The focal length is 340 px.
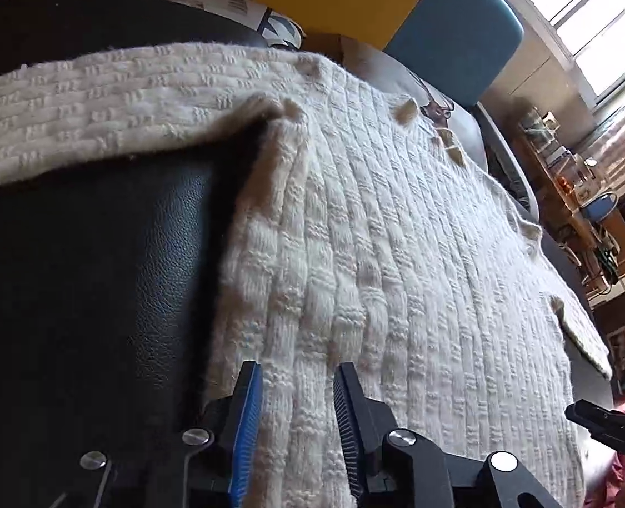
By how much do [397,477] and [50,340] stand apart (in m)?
0.134

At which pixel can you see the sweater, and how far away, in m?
(379, 247), 0.214 m

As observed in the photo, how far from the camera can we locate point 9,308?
0.100 m

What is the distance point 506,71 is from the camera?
3.680 ft

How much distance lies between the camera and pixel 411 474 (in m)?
0.061

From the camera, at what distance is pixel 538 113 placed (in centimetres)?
117.1

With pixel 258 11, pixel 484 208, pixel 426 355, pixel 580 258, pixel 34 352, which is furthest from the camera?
pixel 580 258

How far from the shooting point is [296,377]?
0.138 meters

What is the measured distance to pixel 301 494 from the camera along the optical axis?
4.37 inches

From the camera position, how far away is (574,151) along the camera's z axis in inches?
54.19

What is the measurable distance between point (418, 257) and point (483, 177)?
0.292 metres

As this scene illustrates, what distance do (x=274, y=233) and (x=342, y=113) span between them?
0.173 metres

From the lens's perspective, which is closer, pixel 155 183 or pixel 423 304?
pixel 155 183

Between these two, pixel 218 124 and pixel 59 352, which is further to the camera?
pixel 218 124

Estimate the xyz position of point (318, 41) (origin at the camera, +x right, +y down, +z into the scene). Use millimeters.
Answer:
(22, -579, 800)

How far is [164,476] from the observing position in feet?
0.184

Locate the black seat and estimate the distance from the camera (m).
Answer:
[74, 280], 0.122 m

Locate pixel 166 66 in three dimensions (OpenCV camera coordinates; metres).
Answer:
(-0.102, -0.137, 0.204)

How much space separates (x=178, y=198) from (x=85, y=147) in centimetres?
6.1
